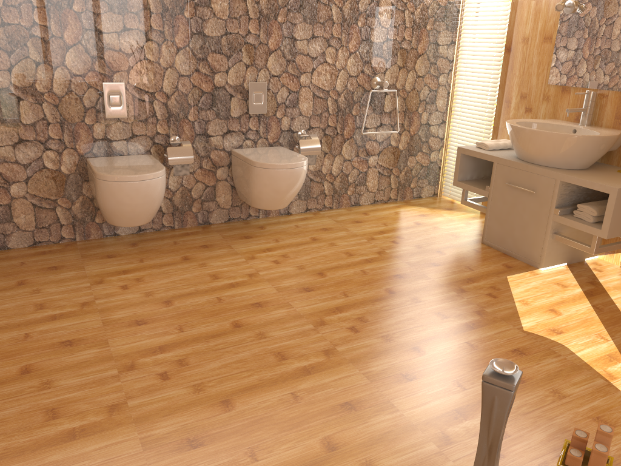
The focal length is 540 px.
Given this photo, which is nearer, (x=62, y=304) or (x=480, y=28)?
(x=62, y=304)

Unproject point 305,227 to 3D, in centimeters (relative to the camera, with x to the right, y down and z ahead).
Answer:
(-3, -4, 366)

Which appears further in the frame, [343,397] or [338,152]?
[338,152]

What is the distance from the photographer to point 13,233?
306 centimetres

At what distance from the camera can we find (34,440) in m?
1.67

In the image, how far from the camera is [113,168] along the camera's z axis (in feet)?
9.46

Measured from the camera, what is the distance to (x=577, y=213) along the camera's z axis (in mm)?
2911

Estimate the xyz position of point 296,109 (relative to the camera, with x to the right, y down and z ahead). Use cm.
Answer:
(-9, -84, 364)

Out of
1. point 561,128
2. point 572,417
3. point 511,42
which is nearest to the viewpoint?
point 572,417

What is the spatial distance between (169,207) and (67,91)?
895 millimetres

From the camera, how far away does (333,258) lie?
3.16 meters

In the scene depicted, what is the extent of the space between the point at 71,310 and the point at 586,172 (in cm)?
274

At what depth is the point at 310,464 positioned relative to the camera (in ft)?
5.30

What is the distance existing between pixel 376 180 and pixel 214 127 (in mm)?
1360

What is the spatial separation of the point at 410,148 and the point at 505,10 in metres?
1.15

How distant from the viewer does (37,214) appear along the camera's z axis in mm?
3091

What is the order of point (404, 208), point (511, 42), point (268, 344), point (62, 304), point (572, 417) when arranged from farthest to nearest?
point (404, 208) > point (511, 42) > point (62, 304) > point (268, 344) > point (572, 417)

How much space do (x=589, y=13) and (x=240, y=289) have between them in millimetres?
2575

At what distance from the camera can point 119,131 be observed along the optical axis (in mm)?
3157

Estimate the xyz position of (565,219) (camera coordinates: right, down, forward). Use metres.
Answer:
(1.38, -0.07, 2.91)

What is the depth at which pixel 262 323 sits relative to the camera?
94.6 inches

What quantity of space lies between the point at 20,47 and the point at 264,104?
141 centimetres

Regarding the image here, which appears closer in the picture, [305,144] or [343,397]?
[343,397]
